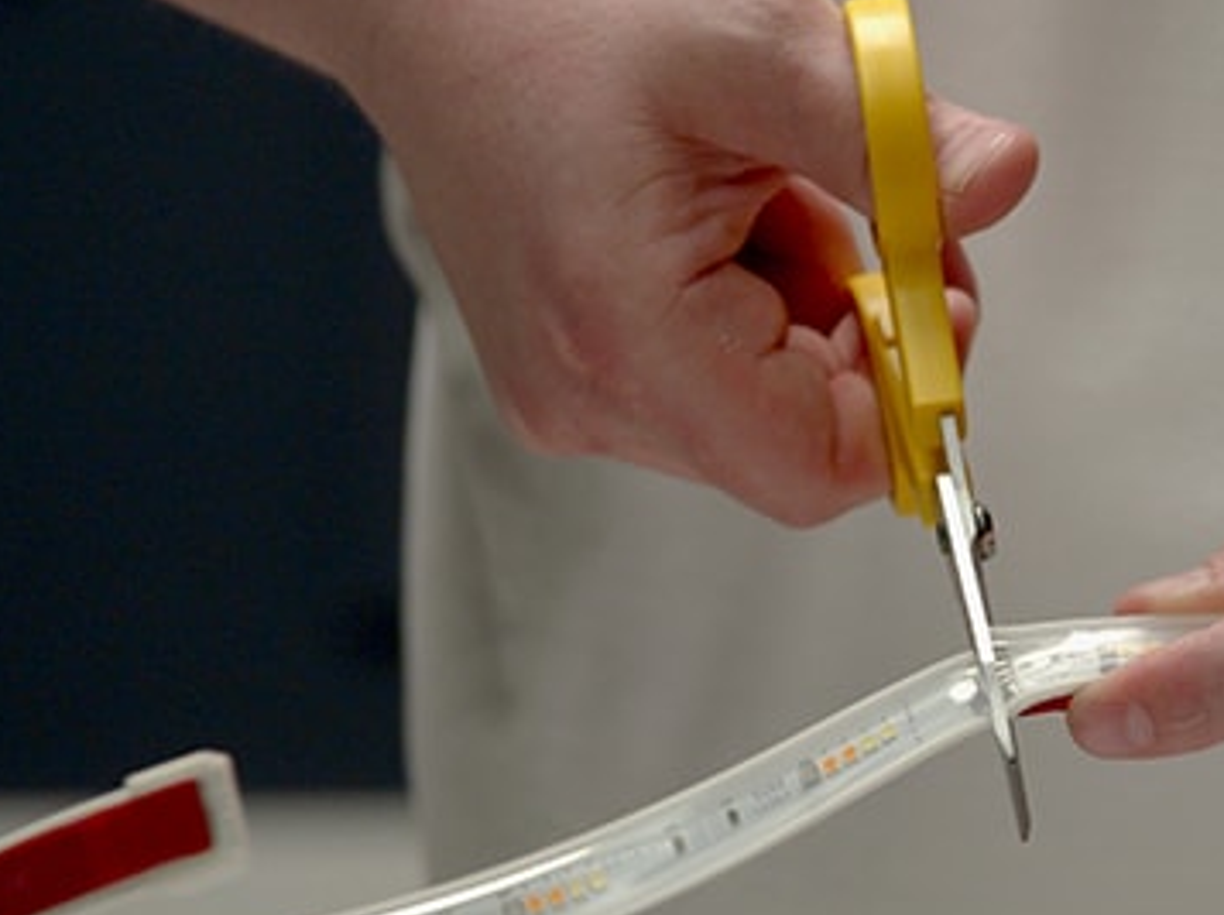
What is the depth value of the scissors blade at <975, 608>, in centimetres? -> 79.6
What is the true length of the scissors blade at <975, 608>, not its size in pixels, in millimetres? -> 85
